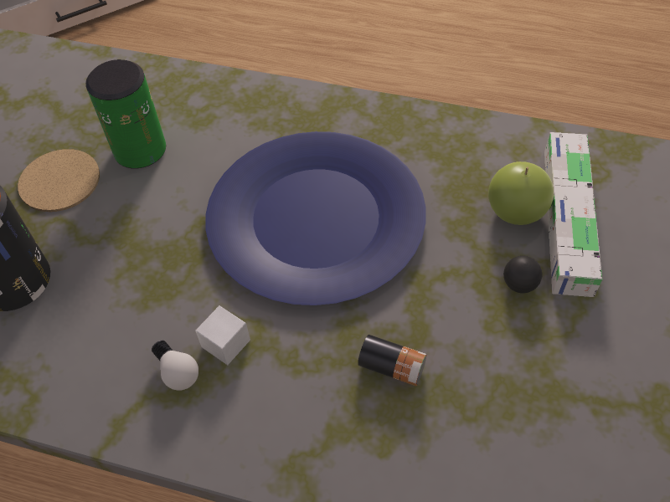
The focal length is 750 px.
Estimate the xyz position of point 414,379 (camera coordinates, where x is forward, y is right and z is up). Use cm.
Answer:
(72.4, 7.6, -12.4)

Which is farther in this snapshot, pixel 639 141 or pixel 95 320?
pixel 639 141

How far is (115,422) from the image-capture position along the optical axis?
0.73 metres

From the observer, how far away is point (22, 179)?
0.92 meters

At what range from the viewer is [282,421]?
2.390 ft

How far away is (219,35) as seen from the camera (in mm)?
2026

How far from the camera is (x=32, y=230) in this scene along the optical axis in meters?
0.88

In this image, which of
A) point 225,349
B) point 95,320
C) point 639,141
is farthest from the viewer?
point 639,141

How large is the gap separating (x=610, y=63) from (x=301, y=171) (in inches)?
51.20

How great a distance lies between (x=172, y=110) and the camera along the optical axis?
3.234ft

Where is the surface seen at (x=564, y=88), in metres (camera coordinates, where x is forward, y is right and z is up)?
(1.861, 0.570, 0.404)

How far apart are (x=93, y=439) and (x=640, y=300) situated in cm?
57.5

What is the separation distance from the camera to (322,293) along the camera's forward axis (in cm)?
79.7

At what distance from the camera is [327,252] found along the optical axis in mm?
839

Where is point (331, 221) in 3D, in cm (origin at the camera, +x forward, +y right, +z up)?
(86.4, -0.4, 3.4)

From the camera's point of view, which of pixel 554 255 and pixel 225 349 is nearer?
pixel 225 349

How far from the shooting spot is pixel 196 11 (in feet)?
6.86

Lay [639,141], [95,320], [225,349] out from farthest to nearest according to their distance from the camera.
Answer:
1. [639,141]
2. [95,320]
3. [225,349]

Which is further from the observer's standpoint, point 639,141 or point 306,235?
point 639,141

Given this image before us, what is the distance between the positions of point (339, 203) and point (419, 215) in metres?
0.10

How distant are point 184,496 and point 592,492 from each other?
0.82 metres

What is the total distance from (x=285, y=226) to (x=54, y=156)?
1.043ft

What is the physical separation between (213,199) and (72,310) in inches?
7.89
